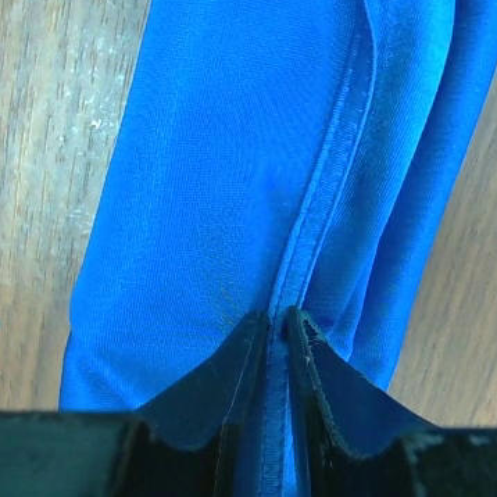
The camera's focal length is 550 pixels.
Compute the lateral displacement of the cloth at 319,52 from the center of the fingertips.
Right 0.4 inches.

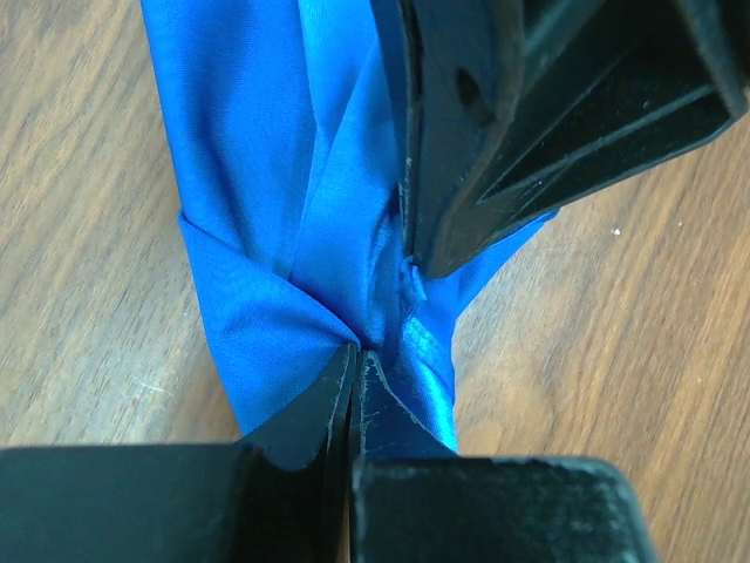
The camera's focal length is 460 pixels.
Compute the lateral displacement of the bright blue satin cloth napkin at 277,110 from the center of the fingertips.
Left 1.0 inches.

